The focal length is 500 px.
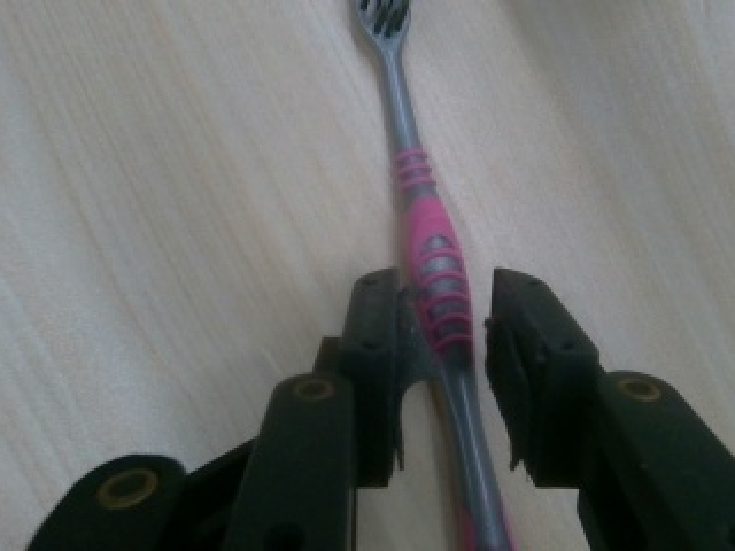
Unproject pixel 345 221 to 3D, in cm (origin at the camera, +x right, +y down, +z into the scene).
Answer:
(-0.5, -1.3, 12.2)

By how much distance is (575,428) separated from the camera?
7.2 cm

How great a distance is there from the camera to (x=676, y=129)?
0.413ft

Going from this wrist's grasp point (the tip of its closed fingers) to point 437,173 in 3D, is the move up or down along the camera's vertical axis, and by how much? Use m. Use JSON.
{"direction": "up", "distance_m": 0.032}

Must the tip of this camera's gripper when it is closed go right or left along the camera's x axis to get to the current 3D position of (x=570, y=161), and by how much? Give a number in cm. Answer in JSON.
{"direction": "right", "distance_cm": 3.6}

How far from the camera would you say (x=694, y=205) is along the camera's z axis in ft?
0.41

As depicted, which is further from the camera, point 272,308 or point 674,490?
point 272,308

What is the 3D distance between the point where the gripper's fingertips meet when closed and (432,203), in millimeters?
25

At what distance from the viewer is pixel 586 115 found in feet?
0.41

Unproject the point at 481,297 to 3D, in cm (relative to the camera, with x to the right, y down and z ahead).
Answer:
(2.8, 0.5, 12.3)

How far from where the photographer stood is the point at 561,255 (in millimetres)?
125

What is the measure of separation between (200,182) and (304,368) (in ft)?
0.17

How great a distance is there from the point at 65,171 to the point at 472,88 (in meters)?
0.10

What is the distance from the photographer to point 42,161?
119mm

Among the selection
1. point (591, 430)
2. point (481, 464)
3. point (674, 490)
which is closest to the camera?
point (674, 490)

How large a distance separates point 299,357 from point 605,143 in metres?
0.10

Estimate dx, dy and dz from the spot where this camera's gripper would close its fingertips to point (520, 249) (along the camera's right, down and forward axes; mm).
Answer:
(23, -13, 13)

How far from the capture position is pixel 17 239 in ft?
0.39

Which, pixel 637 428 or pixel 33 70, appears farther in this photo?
pixel 33 70

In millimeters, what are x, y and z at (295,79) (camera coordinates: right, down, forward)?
(-17, -47, 121)

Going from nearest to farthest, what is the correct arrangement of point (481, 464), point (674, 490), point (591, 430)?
point (674, 490) < point (591, 430) < point (481, 464)

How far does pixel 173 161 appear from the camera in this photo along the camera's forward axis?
12.0 cm

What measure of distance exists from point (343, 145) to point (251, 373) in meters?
0.06

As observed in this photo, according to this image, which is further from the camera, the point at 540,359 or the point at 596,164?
the point at 596,164

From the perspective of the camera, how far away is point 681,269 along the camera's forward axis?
12.6cm

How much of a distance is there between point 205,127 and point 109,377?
0.06 meters

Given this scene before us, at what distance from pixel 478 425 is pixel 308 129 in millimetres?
78
